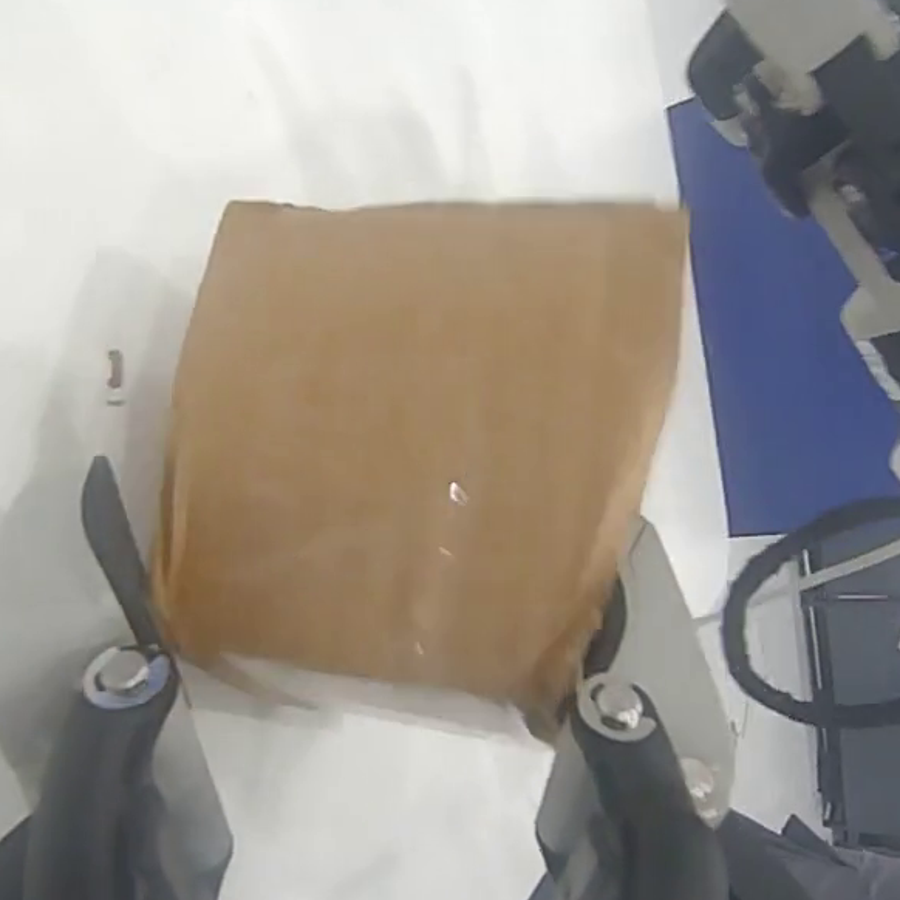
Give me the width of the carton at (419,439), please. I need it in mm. 73mm or so.
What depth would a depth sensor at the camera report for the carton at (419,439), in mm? Roughly 109mm.
